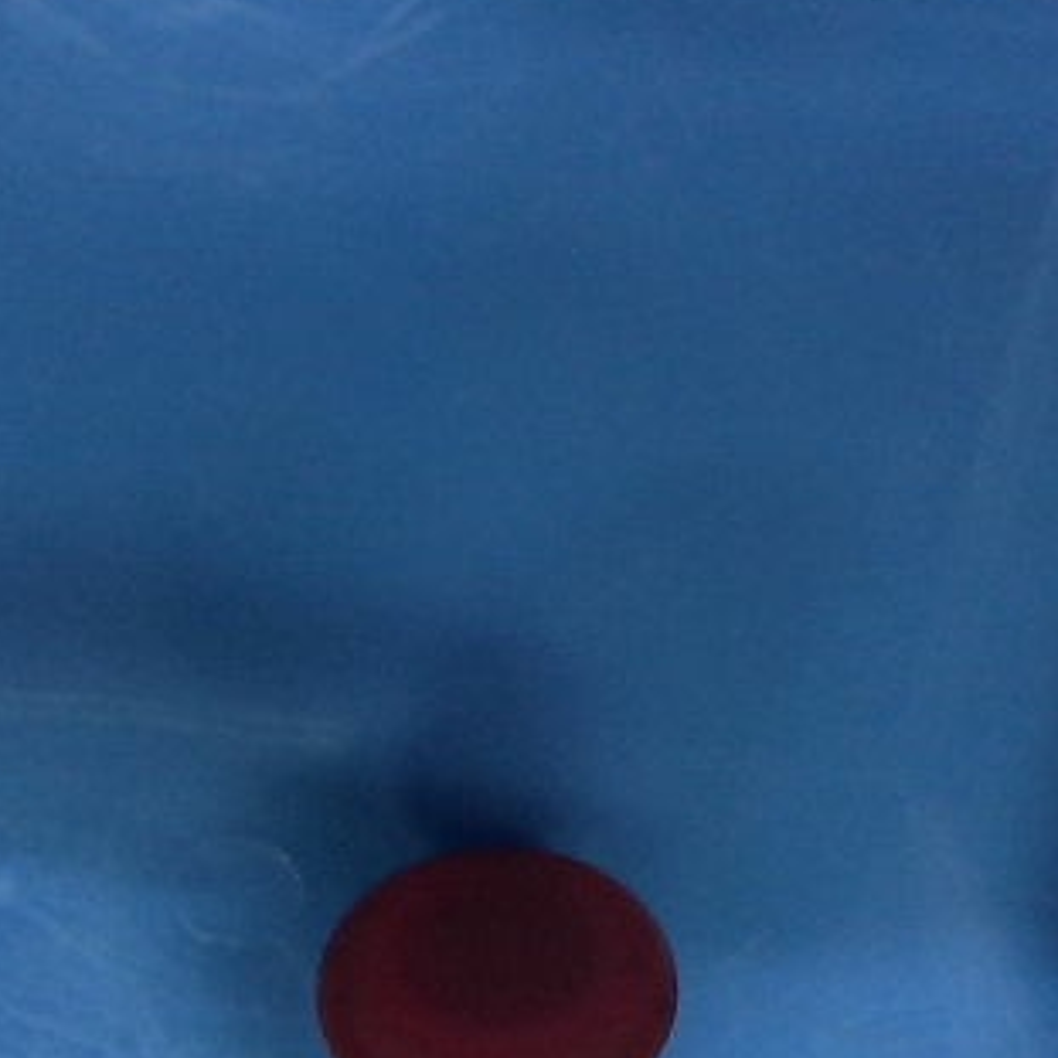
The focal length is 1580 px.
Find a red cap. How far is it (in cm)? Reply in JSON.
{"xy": [498, 988], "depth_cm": 16.8}
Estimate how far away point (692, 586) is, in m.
0.170
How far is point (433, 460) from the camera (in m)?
0.162
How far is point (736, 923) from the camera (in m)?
0.194
